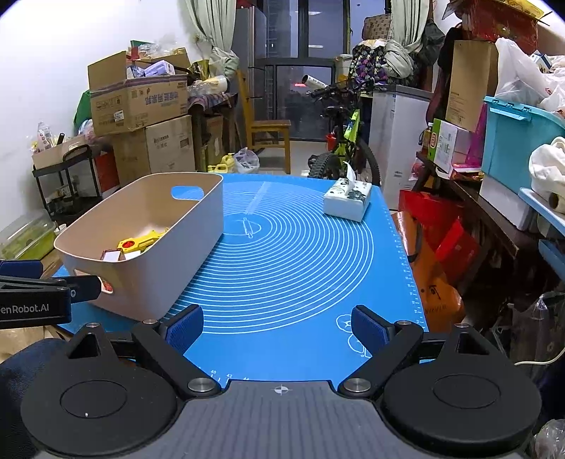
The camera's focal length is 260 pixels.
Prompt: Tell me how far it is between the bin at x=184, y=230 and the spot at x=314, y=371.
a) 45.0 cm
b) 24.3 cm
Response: b) 24.3 cm

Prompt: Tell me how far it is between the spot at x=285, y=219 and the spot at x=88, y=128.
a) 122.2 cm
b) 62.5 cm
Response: a) 122.2 cm

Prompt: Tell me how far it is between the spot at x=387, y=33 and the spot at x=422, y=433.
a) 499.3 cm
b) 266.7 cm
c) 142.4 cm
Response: b) 266.7 cm

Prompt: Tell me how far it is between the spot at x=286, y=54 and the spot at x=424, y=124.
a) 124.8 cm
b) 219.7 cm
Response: b) 219.7 cm

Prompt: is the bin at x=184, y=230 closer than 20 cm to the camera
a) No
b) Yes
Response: a) No

